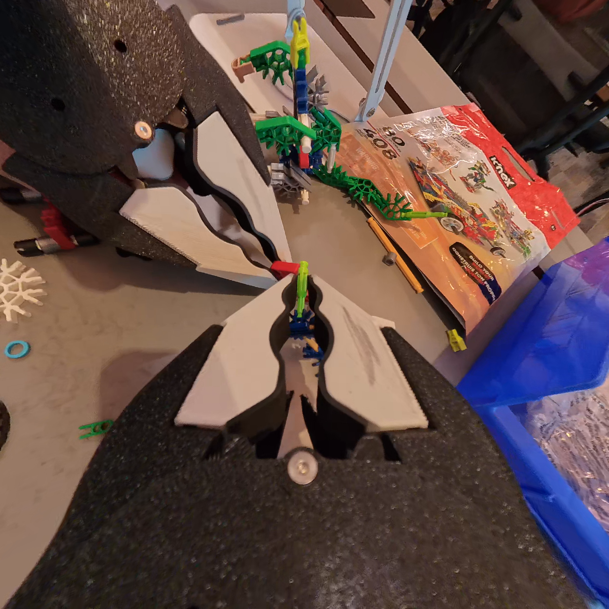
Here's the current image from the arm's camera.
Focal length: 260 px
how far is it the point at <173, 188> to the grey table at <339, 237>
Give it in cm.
15.0
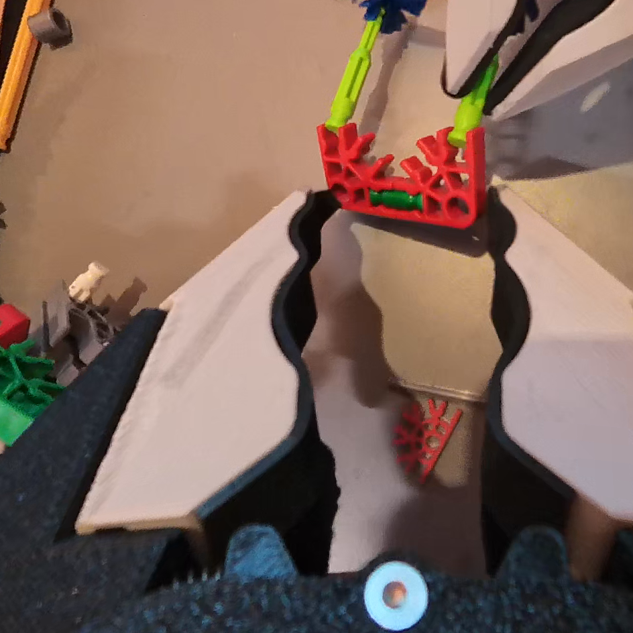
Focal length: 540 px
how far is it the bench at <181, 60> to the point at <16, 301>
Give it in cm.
9.9
